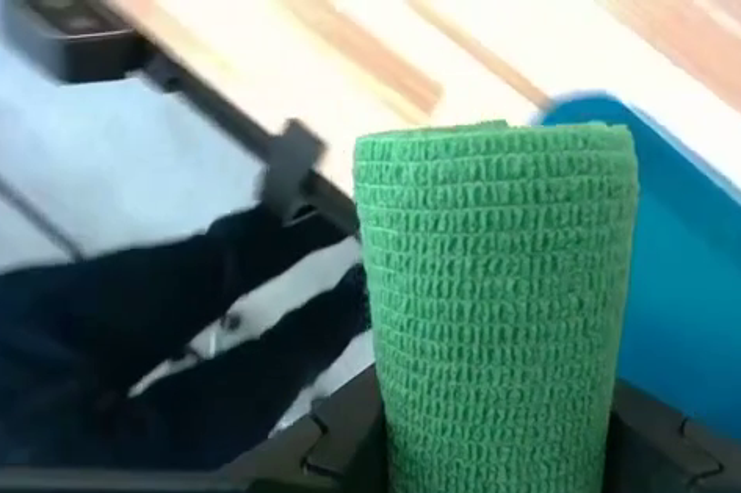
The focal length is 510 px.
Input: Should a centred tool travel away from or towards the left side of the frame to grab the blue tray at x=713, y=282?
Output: away from
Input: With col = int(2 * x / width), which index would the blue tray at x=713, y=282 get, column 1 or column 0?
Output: column 1
